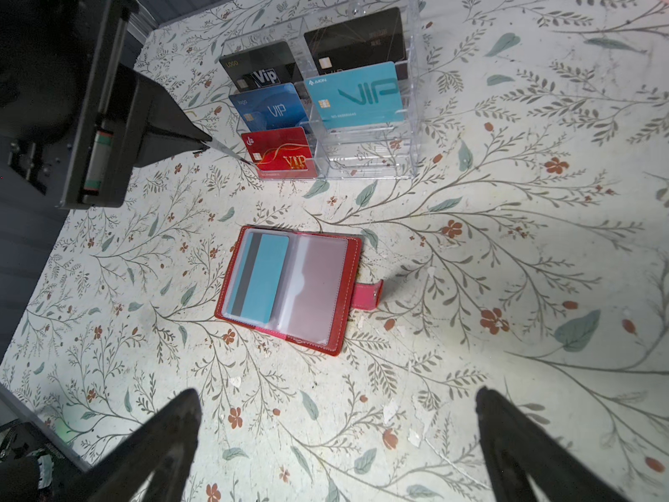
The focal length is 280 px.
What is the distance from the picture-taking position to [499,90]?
0.26 metres

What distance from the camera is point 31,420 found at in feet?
1.39

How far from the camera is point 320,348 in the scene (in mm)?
256

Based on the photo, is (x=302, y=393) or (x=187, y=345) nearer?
(x=302, y=393)

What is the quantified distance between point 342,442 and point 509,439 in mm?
190

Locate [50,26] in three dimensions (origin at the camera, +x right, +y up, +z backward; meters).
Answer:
(-0.124, 0.092, -0.123)

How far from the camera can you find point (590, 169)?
0.687ft

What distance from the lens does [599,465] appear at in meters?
0.17

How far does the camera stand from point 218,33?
0.51 m

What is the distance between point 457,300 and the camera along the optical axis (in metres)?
0.23

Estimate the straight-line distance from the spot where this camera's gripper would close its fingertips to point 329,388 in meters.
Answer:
0.17

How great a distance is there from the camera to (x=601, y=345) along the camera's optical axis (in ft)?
0.59

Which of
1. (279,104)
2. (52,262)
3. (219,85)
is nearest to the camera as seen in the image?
(279,104)

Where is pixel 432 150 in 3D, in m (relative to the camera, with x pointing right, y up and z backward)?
(0.095, 0.092, -0.269)

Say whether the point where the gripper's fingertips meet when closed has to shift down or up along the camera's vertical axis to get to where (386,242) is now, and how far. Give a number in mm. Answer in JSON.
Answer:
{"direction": "up", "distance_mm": 57}

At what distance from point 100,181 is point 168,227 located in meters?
0.29

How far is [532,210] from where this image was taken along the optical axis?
0.718 ft

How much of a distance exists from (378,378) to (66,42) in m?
0.27

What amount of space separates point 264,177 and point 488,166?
24.7 centimetres

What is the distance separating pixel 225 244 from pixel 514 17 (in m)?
0.39

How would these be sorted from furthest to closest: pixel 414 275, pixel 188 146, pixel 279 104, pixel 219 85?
pixel 219 85
pixel 279 104
pixel 414 275
pixel 188 146

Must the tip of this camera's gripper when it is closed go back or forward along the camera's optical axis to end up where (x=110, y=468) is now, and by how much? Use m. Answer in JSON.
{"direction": "back", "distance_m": 0.031}

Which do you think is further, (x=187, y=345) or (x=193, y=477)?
(x=187, y=345)

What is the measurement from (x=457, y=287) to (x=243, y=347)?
0.22 m

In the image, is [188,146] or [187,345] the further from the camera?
[187,345]

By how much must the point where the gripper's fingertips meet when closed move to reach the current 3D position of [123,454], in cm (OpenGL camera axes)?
(-5.1, 0.3, 2.7)

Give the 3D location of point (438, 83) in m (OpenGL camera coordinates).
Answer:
(0.108, 0.163, -0.286)
